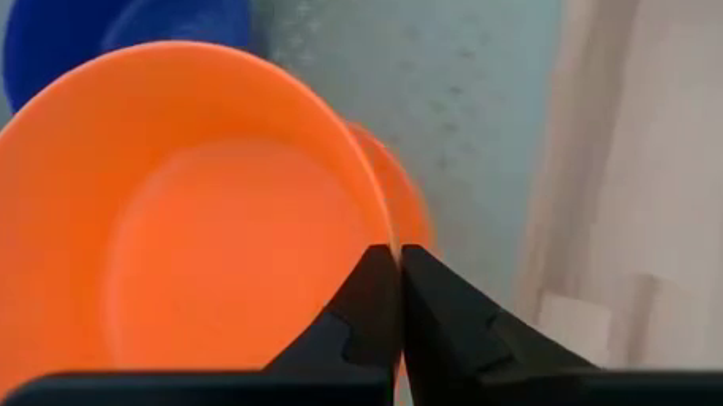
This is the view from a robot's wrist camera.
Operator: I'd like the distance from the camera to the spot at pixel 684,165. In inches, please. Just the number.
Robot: 12.5
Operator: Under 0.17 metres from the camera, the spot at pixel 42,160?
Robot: yes
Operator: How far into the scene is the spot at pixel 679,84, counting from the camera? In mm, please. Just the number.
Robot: 324
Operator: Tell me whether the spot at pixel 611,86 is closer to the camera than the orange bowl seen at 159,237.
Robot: no
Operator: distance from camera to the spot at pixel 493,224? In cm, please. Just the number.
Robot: 34.8
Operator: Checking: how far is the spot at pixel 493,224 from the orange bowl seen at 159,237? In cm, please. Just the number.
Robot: 24.4
